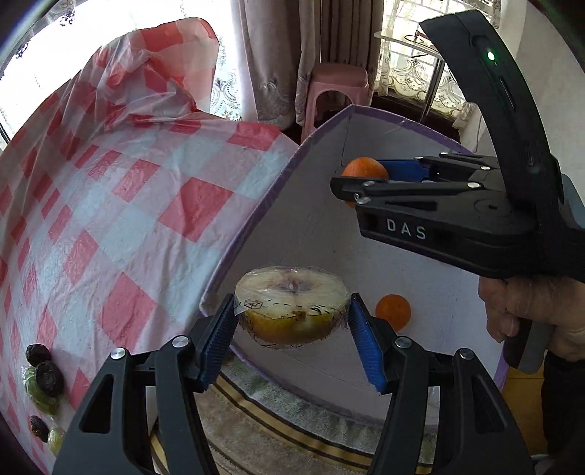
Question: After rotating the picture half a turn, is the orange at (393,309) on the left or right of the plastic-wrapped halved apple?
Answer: Left.

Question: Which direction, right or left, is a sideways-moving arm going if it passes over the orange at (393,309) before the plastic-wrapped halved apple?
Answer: Left.

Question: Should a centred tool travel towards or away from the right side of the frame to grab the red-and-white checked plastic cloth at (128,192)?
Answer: Away from.

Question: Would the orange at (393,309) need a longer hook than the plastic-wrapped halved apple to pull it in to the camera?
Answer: Yes.

